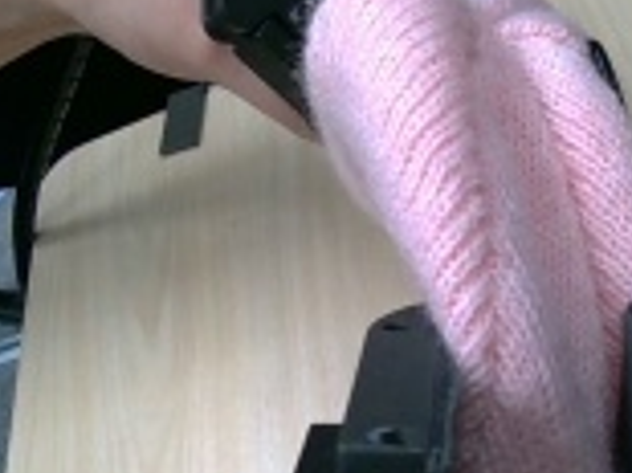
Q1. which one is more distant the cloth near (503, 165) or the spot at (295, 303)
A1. spot at (295, 303)

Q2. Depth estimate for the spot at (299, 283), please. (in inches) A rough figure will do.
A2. 15

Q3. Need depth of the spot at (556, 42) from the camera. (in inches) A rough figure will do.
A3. 5

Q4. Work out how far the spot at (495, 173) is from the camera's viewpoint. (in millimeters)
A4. 117

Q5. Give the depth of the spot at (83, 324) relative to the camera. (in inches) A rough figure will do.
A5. 16

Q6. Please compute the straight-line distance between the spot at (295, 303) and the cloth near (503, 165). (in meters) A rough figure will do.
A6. 0.25

